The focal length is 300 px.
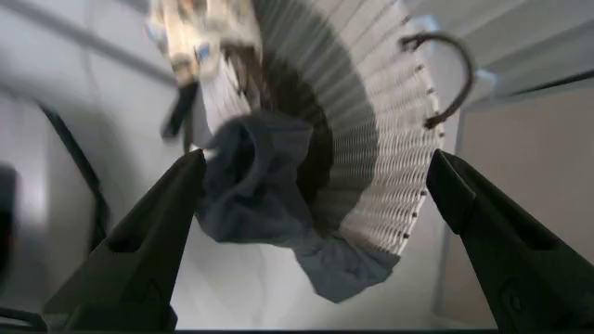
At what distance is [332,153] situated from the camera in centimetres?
70.2

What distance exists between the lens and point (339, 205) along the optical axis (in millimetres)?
594

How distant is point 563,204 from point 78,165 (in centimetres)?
115.6

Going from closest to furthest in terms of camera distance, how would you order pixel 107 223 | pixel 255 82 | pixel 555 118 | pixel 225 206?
1. pixel 255 82
2. pixel 225 206
3. pixel 107 223
4. pixel 555 118

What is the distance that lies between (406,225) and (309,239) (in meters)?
0.165

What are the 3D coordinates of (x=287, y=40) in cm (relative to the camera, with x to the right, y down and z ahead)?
(-1.8, -27.2, 63.6)

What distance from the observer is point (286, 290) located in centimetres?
79.3

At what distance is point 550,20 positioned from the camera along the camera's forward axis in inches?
36.73

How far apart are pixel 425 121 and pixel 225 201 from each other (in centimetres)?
33.2

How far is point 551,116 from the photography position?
936mm

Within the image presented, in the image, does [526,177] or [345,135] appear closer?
[345,135]

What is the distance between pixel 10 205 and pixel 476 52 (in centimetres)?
140.3

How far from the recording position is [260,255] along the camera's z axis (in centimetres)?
77.5

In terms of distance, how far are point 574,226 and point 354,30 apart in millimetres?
815

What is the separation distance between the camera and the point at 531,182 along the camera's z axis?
0.917 m

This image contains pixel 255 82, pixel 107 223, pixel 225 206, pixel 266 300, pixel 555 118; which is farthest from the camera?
pixel 555 118

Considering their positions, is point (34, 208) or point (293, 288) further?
point (293, 288)

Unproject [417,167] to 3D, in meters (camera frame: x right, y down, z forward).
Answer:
(0.190, 0.000, 0.465)

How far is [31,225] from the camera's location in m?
0.376

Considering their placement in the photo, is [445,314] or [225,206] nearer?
[225,206]

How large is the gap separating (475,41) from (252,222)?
1.180 m

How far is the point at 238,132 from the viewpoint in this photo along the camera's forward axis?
24.8 centimetres

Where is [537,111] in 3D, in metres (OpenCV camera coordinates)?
(0.801, -0.184, 0.972)
